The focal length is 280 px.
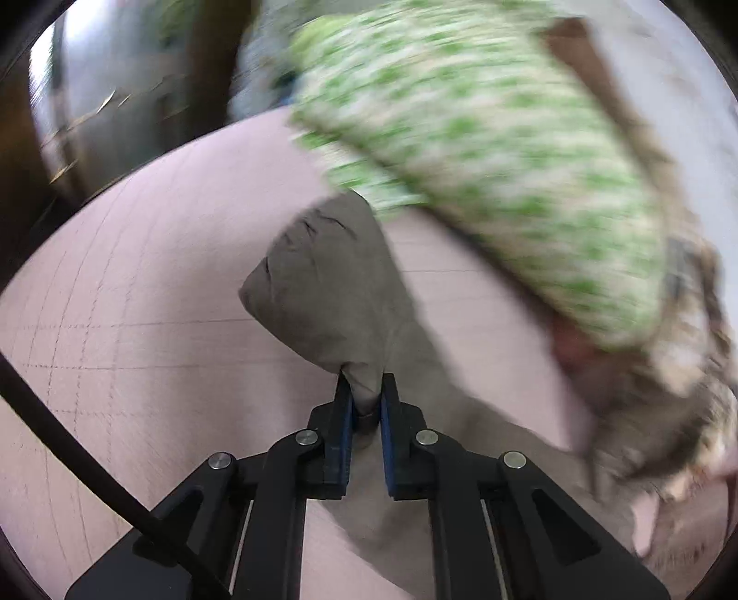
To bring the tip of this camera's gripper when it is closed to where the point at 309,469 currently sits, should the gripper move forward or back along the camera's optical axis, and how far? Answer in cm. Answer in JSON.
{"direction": "back", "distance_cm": 6.3}

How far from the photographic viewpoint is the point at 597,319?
0.719ft

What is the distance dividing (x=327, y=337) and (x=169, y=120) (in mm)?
707

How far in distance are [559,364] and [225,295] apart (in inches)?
17.51

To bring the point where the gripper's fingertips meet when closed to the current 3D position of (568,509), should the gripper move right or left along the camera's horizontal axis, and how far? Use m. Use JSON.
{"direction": "right", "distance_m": 0.049}

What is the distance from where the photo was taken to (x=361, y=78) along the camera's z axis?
0.719 ft

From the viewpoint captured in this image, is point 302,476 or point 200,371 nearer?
point 302,476

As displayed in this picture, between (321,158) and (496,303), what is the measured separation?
0.27 m

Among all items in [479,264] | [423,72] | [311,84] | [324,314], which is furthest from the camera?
[479,264]

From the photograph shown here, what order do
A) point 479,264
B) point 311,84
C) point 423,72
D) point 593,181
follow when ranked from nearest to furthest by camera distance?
point 593,181, point 423,72, point 311,84, point 479,264

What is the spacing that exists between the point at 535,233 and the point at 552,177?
5.6cm

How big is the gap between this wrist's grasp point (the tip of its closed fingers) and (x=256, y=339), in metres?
0.11

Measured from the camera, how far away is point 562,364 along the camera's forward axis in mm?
356

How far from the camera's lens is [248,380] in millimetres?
187

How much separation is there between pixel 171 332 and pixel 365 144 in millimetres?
252

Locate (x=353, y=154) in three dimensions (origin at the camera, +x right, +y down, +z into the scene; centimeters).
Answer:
(-1.6, -17.4, 28.7)

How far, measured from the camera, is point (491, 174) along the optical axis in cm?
21.0

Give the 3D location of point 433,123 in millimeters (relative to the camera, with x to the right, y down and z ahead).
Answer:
(60, -168, 213)

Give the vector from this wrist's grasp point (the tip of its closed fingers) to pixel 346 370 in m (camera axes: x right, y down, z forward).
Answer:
(-0.008, -0.011, -0.022)

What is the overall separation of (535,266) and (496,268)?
100 millimetres

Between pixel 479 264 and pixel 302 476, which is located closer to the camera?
pixel 302 476

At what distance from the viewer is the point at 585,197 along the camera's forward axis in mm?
177

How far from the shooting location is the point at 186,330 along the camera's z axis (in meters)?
0.18

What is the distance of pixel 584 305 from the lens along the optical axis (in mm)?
223

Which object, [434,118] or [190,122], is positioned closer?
[434,118]

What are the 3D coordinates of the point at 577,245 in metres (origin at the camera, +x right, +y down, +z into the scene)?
(0.187, -0.056, 0.197)

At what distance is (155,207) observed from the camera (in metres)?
0.21
